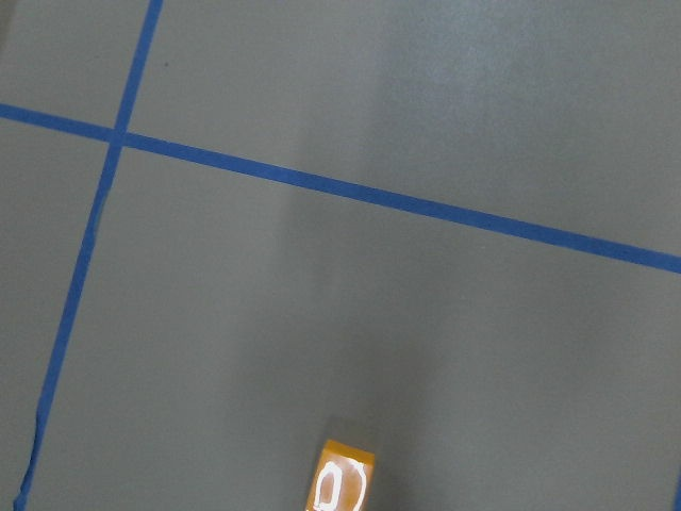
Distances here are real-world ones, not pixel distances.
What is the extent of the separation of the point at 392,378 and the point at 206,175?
0.555 feet

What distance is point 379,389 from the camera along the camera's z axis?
289 mm

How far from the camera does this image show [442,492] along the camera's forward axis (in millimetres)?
282

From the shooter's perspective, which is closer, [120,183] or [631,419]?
[631,419]

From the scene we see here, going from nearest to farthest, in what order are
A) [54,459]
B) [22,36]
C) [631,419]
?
[631,419] < [54,459] < [22,36]

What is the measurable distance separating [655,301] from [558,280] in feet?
0.186

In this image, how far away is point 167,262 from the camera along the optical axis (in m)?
0.307

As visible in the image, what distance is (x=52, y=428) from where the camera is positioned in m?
0.309

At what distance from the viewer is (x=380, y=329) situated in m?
0.291

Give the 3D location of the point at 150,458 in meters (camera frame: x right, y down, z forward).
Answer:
(-0.117, 0.125, 0.300)

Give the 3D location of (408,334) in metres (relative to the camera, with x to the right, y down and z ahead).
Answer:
(0.039, 0.047, 0.289)

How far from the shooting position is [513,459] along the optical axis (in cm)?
28.0

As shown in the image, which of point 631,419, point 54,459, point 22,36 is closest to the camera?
point 631,419

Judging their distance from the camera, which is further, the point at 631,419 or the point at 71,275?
the point at 71,275

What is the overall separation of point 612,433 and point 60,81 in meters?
0.404

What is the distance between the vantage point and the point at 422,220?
0.968ft

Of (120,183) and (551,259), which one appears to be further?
(120,183)

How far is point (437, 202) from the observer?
0.971ft

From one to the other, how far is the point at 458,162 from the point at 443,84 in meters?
0.049

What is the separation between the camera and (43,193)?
0.320m

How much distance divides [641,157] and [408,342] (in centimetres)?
17.5

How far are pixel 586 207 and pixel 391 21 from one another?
16.4cm

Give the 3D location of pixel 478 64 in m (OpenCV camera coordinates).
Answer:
(0.083, -0.116, 0.300)
